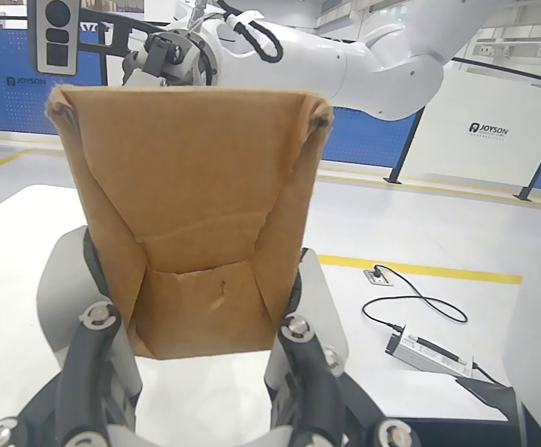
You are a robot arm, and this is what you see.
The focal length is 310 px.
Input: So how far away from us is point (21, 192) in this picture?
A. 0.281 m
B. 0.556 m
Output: B. 0.556 m
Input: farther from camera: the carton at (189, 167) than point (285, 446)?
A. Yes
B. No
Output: A. Yes
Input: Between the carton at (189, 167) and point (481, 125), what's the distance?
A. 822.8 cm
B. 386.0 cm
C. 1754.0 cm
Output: B. 386.0 cm
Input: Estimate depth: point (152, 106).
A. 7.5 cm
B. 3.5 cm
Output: A. 7.5 cm
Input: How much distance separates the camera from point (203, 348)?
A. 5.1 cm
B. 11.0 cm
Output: B. 11.0 cm
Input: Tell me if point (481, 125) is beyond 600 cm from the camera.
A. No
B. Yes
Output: A. No
